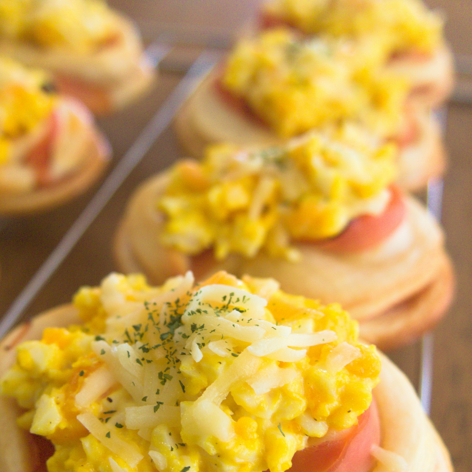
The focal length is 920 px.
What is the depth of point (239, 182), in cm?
24.0
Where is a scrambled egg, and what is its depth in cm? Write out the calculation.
Position in the image: (188, 383)
Opposite edges: (6, 396), (377, 362)
Apparent span = sqrt((377 - 6)^2 + (396 - 362)^2) = 373 px
Physical span: about 7.3 cm
Depth = focal length * physical span / apparent span = 920 * 7.3 / 373 = 18.0 cm
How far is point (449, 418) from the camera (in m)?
0.26
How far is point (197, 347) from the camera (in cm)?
17.8
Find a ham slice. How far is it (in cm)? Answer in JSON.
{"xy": [320, 465], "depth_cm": 18.2}
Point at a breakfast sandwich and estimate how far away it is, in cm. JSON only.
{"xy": [214, 446], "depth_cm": 17.3}
